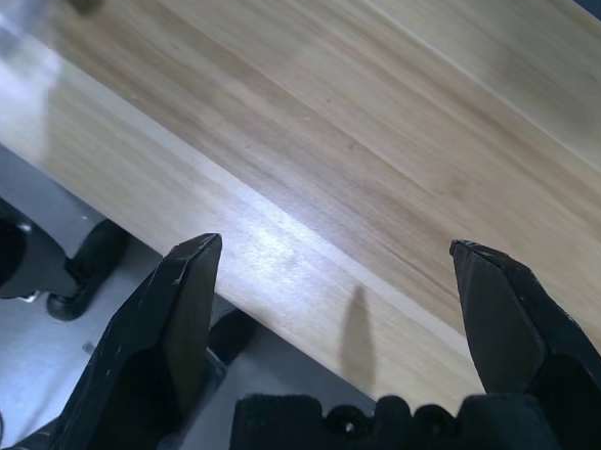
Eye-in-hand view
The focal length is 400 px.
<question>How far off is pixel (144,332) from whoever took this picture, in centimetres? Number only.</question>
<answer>8.2</answer>
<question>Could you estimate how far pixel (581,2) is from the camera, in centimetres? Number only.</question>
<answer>25.4</answer>
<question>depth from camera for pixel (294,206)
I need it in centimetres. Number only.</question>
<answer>20.7</answer>
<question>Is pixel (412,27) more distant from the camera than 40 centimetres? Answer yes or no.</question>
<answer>no</answer>
